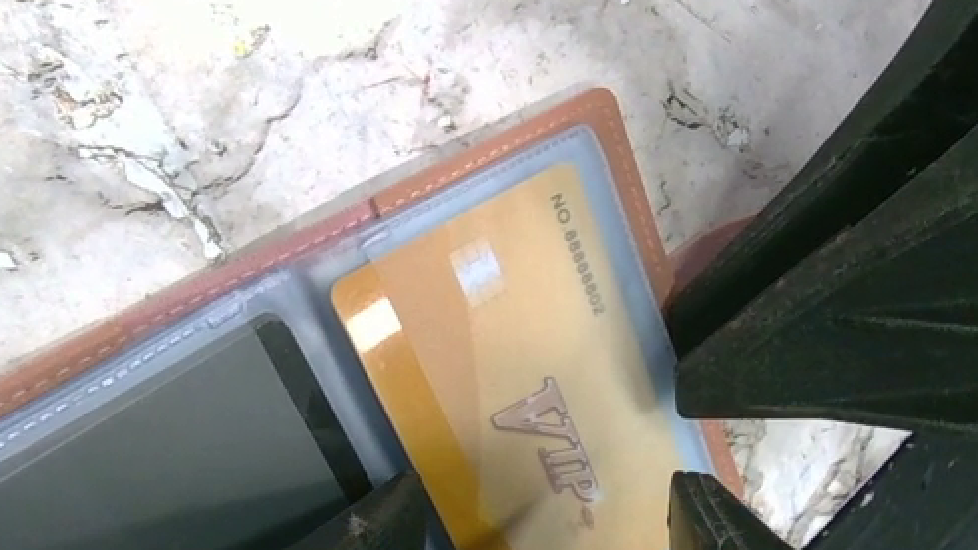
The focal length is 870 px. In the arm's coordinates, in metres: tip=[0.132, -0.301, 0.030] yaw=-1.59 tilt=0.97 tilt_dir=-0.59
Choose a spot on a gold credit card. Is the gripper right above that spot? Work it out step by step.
Gold credit card: pixel (489, 321)
Going straight down, the gripper lands at: (497, 476)
Error right in the image ≈ -0.002 m
Error up in the image ≈ 0.029 m
Image right, in the arm's axes = (cos(yaw), sin(yaw)) = (cos(-1.59), sin(-1.59)) = (-0.019, -1.000)
Image up, in the arm's axes = (-sin(yaw), cos(yaw)) = (1.000, -0.019)
Move = error right × image right + error up × image up = -0.002 × (-0.019, -1.000) + 0.029 × (1.000, -0.019) = (0.029, 0.001) m
Target = tip + move = (0.132, -0.301) + (0.029, 0.001) = (0.161, -0.300) m
Distance to move = √(0.029² + 0.001²) = 0.029 m
Lined up (within 0.02 m)? 0.029 ≥ 0.02, so no
